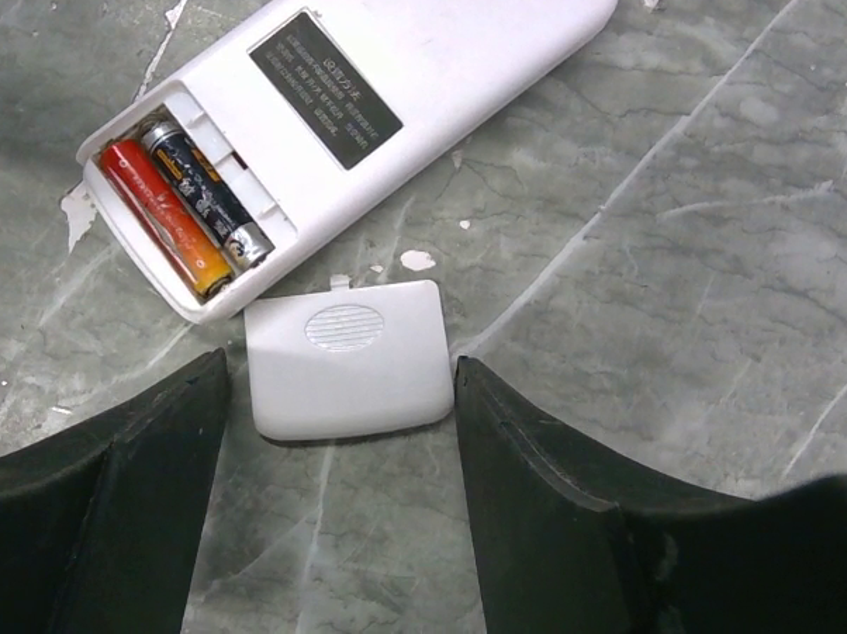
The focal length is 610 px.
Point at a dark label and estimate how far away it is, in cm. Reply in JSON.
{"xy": [332, 99], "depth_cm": 14.2}
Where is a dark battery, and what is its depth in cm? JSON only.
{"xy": [179, 159], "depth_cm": 14.5}
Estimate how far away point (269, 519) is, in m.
0.151
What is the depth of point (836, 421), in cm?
15.2
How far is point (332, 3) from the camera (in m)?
0.144
